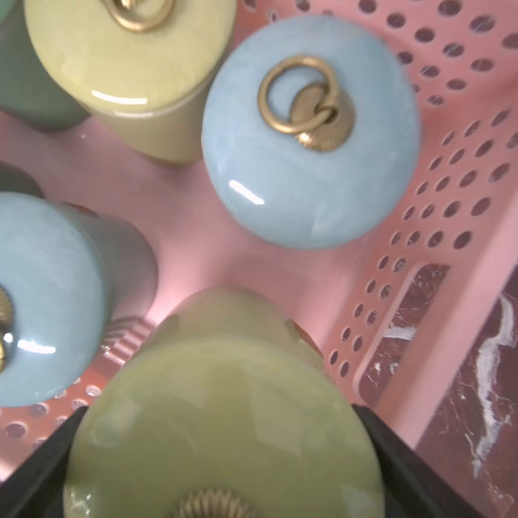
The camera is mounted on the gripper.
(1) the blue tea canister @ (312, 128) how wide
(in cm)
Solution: 7.7
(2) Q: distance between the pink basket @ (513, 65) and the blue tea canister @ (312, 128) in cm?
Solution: 11.1
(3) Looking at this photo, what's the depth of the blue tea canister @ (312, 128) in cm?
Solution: 9.3
